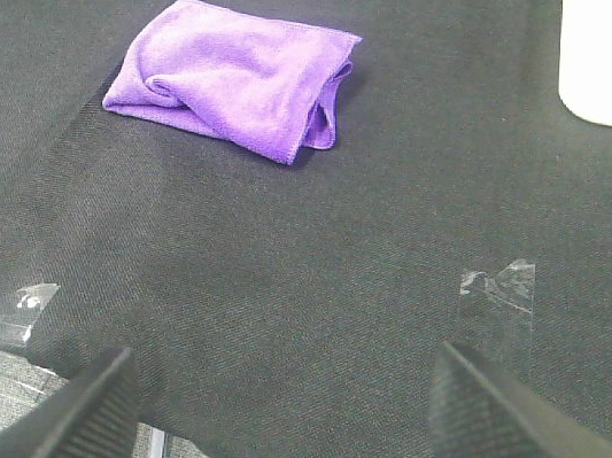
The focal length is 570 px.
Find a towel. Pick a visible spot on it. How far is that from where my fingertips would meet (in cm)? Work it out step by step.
Where the fingertips would meet: pixel (281, 387), depth: about 12.0 cm
Towel: pixel (235, 79), depth: about 46.8 cm
Ahead = object depth - fingertip depth = 46.8 - 12.0 = 34.8 cm
Right of the fingertips: about -3.6 cm
Down from the fingertips: about -16.1 cm
Total distance = sqrt(ahead^2 + right^2 + down^2) = sqrt(34.8^2 + (-3.6)^2 + (-16.1)^2) = 38.5 cm
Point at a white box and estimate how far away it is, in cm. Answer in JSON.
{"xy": [607, 52], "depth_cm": 47.9}
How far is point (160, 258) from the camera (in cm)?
38.8
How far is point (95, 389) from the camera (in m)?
0.096
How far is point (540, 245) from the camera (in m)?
0.386
